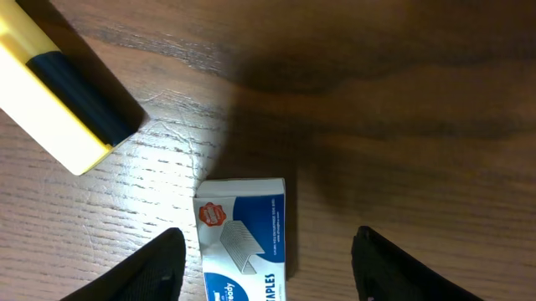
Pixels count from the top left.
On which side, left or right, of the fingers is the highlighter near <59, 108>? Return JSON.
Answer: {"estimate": "left"}
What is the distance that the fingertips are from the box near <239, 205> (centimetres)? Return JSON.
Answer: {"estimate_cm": 1.9}
